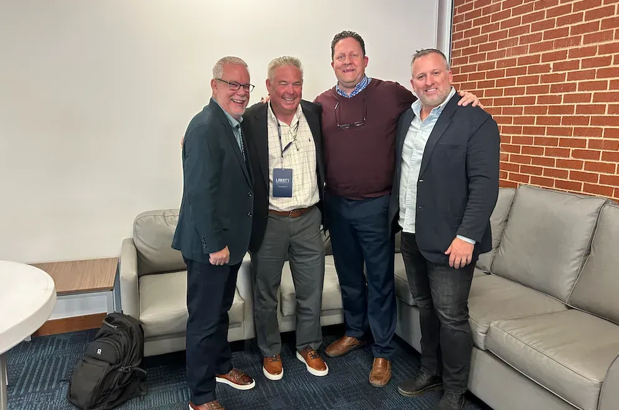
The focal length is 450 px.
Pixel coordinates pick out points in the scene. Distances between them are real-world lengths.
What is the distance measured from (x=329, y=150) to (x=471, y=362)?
4.22ft

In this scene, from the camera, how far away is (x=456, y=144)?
6.28 ft

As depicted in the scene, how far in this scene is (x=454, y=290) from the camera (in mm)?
2033

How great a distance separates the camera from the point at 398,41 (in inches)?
140

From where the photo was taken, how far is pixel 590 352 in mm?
1828

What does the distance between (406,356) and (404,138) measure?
137 cm

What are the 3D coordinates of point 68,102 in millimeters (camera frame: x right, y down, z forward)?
(-1549, -656, 2859)

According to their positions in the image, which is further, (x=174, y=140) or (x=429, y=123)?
(x=174, y=140)

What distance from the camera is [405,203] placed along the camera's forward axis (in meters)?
2.14

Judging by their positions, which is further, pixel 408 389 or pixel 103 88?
pixel 103 88

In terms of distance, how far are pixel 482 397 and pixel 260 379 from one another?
1.16m

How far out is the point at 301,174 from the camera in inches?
90.3

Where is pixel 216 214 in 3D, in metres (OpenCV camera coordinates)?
(-0.40, 0.04, 1.89)

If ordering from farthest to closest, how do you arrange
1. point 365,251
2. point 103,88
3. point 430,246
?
1. point 103,88
2. point 365,251
3. point 430,246

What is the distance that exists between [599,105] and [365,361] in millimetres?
1975

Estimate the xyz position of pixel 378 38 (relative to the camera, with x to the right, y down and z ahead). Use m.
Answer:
(0.54, -1.31, 3.51)

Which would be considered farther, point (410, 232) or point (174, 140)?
point (174, 140)

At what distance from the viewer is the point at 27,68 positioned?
2.75m

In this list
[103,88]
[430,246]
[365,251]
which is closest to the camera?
[430,246]

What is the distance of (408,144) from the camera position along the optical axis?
83.9 inches

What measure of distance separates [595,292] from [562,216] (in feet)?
1.42

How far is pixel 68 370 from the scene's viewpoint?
258 cm

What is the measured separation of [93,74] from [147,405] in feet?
6.68
